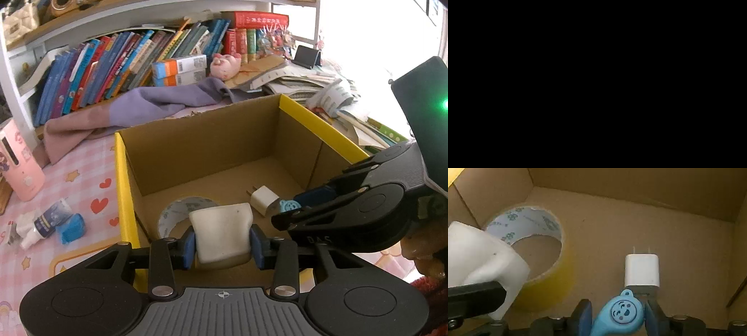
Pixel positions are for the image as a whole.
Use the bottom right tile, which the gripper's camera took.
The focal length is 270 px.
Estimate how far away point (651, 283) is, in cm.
19.9
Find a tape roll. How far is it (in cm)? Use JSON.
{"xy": [532, 233], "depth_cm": 25.5}
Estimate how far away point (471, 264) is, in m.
0.13
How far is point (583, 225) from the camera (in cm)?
27.0
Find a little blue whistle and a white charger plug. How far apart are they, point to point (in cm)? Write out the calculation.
Little blue whistle: pixel (620, 316), depth ≈ 13.1 cm
White charger plug: pixel (642, 270), depth ≈ 20.6 cm
Difference in the image plane ≈ 2.3 cm
Depth difference = 20.6 - 13.1 = 7.5 cm
Total distance = sqrt(difference in the image plane^2 + depth difference^2) = sqrt(2.3^2 + 7.5^2) = 7.8 cm
